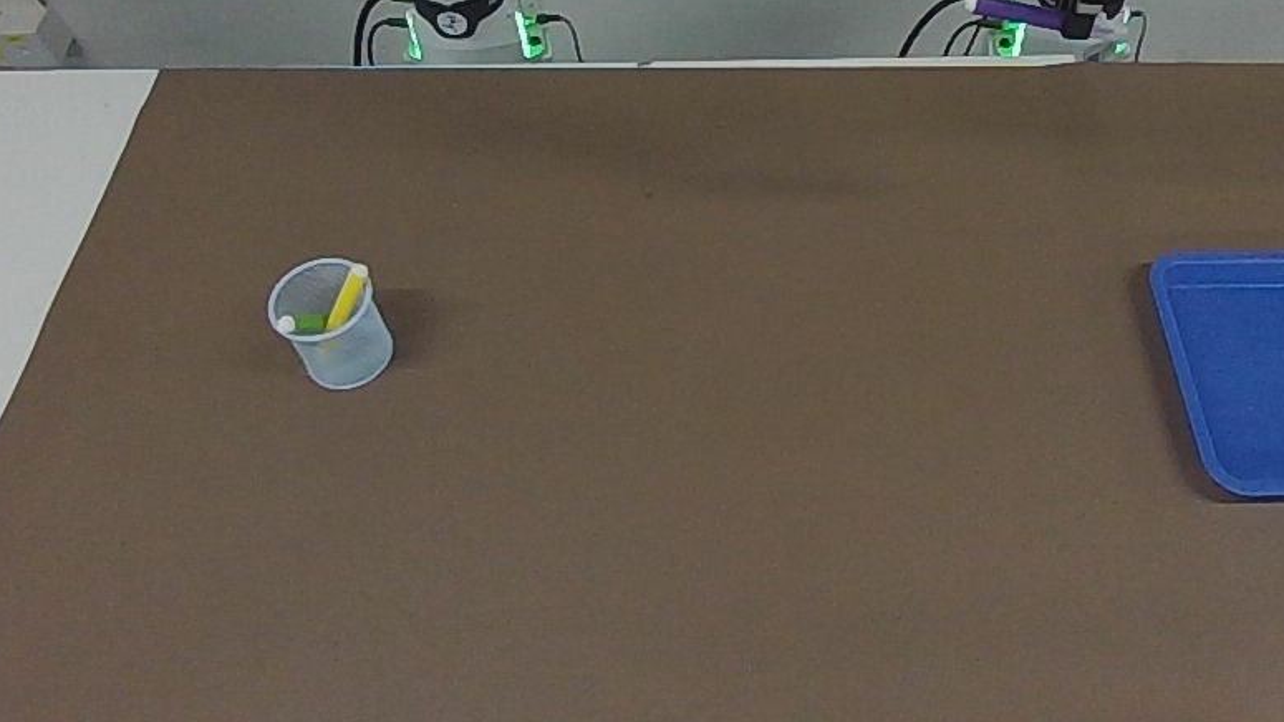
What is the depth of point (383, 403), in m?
0.972
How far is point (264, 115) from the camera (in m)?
1.185
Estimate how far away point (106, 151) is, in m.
1.144
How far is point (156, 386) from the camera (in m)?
0.977
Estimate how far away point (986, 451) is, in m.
0.956
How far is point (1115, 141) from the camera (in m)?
1.176
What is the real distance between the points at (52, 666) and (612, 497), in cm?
46.5
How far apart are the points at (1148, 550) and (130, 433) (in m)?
0.940
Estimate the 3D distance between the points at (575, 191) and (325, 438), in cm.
36.3
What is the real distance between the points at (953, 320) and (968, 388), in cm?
7.9
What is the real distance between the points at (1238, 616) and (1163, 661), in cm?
7.8
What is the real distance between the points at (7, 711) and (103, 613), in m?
0.090
